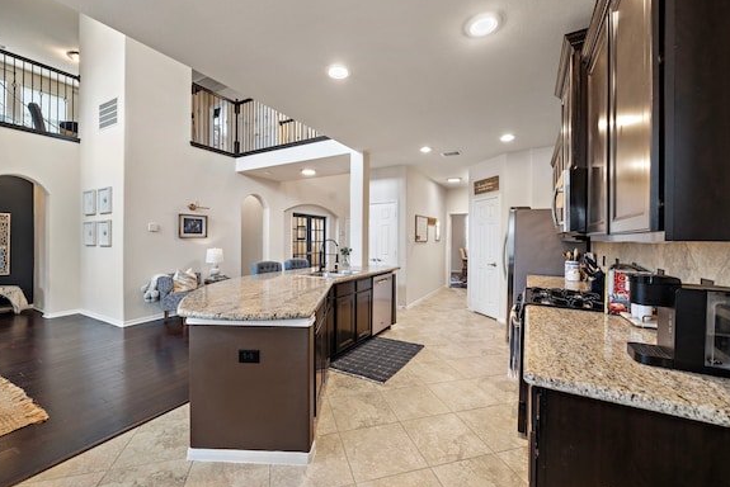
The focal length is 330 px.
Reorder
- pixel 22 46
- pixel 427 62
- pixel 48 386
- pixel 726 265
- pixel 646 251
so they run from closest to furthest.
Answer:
pixel 726 265, pixel 646 251, pixel 427 62, pixel 48 386, pixel 22 46

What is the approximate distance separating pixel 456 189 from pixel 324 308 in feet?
22.3

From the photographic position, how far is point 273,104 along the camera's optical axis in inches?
118

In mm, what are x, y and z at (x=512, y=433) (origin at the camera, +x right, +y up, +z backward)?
(988, -1276, -2287)

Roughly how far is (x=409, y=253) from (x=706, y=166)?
209 inches

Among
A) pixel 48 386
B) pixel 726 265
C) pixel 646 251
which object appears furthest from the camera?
pixel 48 386

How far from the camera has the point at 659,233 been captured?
2.92 feet

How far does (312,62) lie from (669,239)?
2.23 metres

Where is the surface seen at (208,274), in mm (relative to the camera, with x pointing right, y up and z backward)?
(-2816, -550, -5851)

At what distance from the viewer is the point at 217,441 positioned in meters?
1.96

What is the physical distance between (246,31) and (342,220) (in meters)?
7.13

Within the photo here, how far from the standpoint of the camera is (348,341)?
3642mm

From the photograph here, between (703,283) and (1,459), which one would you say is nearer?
(703,283)

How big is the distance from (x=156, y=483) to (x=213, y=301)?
992mm

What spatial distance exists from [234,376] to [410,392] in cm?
155

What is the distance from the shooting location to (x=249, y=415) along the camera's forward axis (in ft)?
6.41

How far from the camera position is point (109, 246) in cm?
485

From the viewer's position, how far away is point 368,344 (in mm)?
4032

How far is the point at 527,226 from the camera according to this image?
387 cm

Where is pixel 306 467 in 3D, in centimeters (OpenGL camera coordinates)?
(-34, -129, -193)

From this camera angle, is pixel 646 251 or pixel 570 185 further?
pixel 646 251

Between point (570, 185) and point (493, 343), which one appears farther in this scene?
point (493, 343)

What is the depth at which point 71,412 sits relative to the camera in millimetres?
2426
